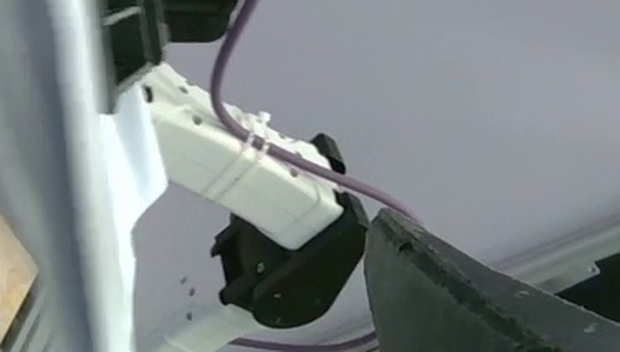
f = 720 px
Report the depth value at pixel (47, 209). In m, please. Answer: Maybe 0.133 m.
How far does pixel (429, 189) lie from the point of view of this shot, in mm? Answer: The depth is 953 mm.
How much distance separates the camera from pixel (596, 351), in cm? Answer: Approximately 8.4 cm.
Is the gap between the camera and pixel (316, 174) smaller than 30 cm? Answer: No.
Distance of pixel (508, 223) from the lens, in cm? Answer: Estimated at 98.0 cm.
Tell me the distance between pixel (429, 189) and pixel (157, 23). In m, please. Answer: I'd say 0.711 m.
